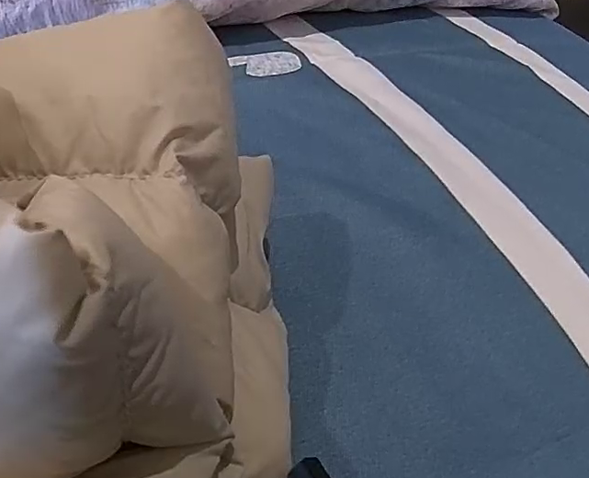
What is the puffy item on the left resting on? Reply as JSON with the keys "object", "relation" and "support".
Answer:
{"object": "puffy item", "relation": "on", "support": "bed cover"}
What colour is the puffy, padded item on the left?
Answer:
Beige or tan
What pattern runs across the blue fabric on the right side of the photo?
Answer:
Wide pale stripes
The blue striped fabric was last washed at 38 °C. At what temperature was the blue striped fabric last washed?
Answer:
The blue striped fabric was last washed at 38 °C.
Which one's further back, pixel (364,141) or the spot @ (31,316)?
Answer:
Pixel (364,141)
